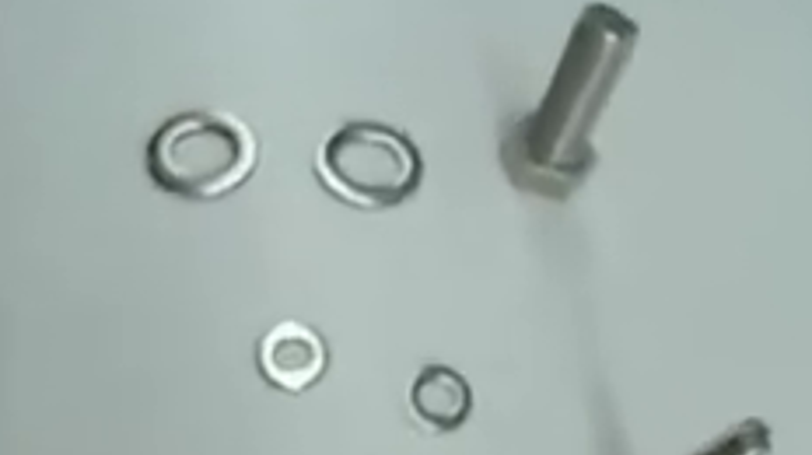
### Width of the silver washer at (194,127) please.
35 mm

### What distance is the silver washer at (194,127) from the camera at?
240 mm

